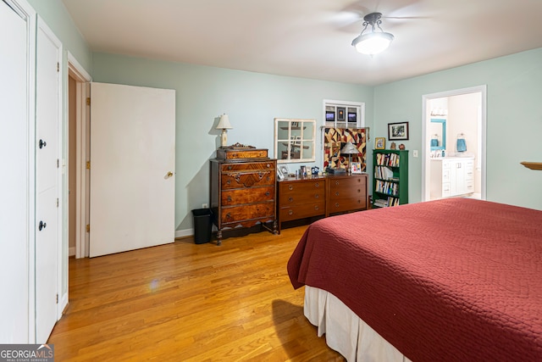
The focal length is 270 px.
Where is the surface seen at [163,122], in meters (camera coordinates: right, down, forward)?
(-1.40, -0.76, 3.50)

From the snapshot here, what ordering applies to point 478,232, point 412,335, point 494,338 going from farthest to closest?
point 478,232, point 412,335, point 494,338

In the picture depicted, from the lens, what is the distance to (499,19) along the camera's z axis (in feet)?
8.06

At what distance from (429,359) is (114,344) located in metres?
1.85

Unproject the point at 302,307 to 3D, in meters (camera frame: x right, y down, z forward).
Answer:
(0.26, 1.03, 2.20)

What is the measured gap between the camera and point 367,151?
5.43 m

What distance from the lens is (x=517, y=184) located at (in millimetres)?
3479

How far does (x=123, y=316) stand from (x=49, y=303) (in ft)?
1.61

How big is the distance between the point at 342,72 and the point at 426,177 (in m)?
2.26

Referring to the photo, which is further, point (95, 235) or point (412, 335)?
point (95, 235)

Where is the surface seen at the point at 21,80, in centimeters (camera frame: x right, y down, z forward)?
(-132, -53, 143)

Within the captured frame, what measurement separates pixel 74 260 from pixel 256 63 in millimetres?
3337

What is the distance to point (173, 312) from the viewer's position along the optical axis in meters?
2.15

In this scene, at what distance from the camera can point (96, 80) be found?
3.33 metres

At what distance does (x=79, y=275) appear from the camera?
8.98 feet

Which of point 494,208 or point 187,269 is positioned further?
point 187,269

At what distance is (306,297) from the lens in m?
2.02

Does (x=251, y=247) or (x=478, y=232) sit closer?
(x=478, y=232)

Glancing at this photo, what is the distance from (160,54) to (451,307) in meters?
3.76

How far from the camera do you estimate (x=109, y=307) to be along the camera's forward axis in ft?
7.25

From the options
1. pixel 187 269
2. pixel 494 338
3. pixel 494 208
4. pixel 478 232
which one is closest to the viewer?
pixel 494 338

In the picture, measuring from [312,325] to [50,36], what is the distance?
2.71m

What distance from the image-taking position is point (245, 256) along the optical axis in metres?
3.25
